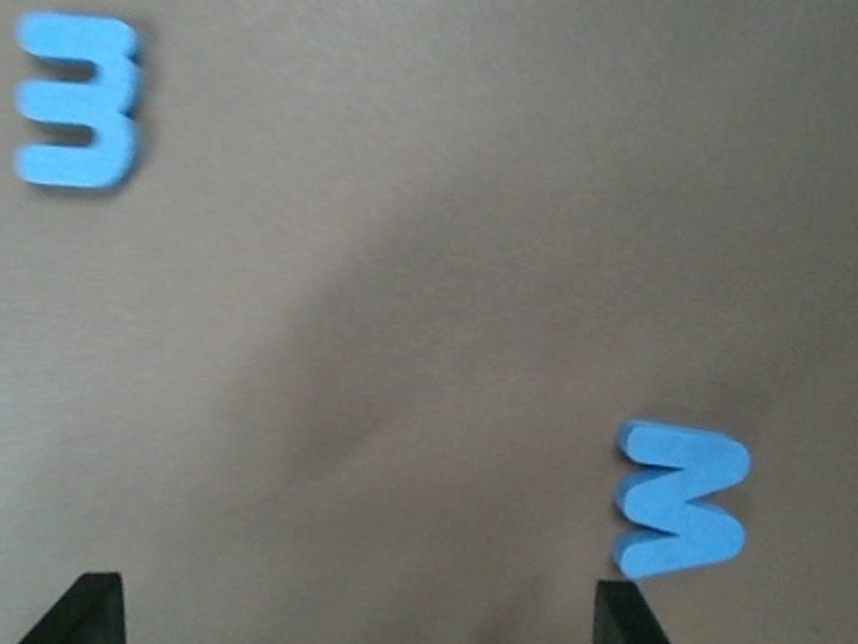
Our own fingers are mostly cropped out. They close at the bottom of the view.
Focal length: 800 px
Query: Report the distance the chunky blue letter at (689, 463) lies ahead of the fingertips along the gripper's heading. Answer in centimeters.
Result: About 3.3 centimeters along the axis.
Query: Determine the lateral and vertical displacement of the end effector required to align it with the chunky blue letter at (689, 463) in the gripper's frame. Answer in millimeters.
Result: It's 78 millimeters to the right and 24 millimeters up.
